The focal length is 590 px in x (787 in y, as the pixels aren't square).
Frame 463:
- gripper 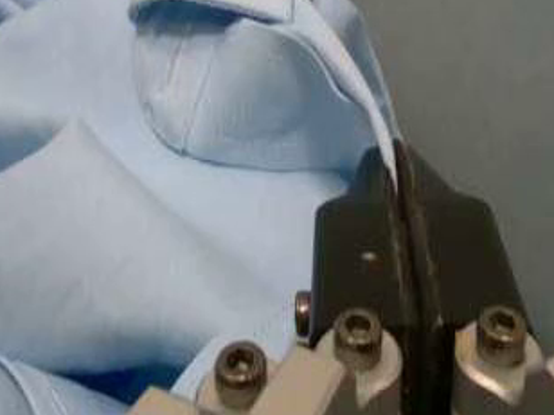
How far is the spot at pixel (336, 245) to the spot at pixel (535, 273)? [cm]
34.0 centimetres or so.
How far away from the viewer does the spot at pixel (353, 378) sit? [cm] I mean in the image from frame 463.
The depth is 8.2 centimetres.
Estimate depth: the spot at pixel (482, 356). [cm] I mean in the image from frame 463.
Its depth is about 8.9 centimetres.
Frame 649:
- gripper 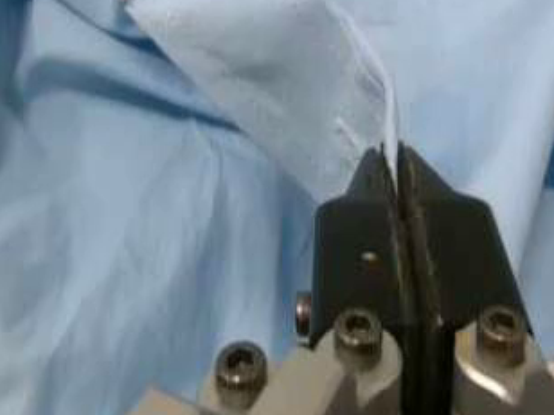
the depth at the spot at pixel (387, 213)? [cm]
Approximately 11.9 centimetres.
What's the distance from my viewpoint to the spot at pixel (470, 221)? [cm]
It's about 11.4 centimetres away.
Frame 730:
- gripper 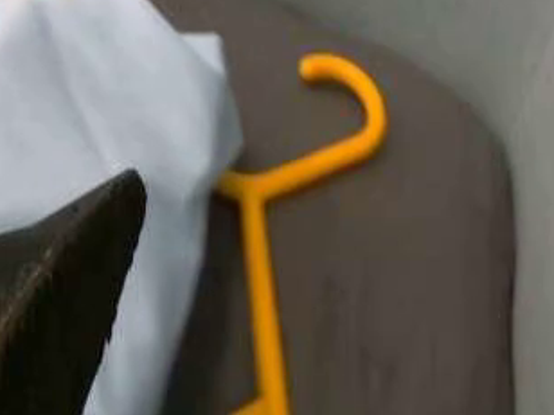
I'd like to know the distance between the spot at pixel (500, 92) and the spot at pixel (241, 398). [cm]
Straight line: 24.9 centimetres.
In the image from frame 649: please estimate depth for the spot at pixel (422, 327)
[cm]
Maybe 9.8 centimetres.
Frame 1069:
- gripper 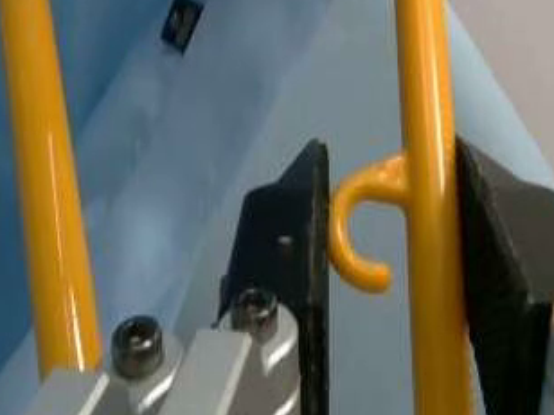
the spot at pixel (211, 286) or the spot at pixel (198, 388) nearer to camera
It looks like the spot at pixel (198, 388) is nearer.
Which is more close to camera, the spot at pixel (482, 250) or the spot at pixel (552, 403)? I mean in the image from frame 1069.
The spot at pixel (552, 403).
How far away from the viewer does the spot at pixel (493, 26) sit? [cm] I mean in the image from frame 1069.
Its depth is about 58.3 centimetres.
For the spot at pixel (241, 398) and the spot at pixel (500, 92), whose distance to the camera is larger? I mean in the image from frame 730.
I think the spot at pixel (500, 92).
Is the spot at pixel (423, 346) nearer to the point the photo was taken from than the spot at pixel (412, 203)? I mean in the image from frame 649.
Yes
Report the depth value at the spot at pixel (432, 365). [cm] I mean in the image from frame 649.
I'd say 9.6 centimetres.
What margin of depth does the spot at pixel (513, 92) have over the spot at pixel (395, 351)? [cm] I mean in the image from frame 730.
My estimate is 9.7 centimetres.
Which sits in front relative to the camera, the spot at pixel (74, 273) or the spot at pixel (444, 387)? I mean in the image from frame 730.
The spot at pixel (74, 273) is in front.
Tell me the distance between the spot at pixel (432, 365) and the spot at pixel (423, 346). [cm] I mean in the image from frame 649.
Looks like 0.3 centimetres.
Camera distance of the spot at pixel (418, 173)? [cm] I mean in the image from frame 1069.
I'd estimate 13.1 centimetres.
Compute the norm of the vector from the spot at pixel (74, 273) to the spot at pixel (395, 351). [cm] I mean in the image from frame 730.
roughly 22.2 centimetres
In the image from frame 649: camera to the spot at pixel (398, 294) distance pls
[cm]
About 10.1 centimetres.
